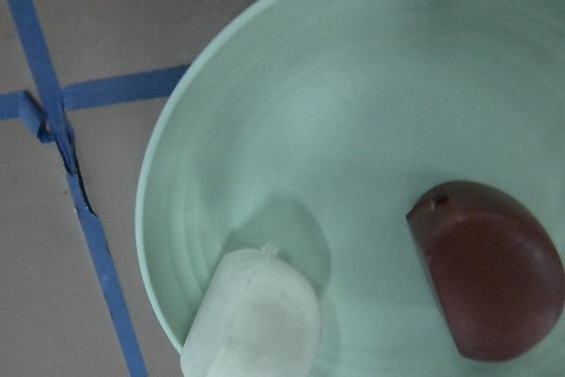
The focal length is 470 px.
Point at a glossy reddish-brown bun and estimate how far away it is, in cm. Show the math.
Location: (489, 272)
Edges: (455, 181), (528, 349)
Size in the image = sqrt((528 - 455)^2 + (349 - 181)^2) = 183 px
Actual size: about 6.2 cm
Depth = focal length * actual size / size in the image = 470 * 6.2 / 183 = 15.9 cm
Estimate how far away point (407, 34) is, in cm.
15.0
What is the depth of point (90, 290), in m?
0.225
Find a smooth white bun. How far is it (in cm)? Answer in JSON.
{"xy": [253, 338], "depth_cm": 16.6}
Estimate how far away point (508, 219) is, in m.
0.145
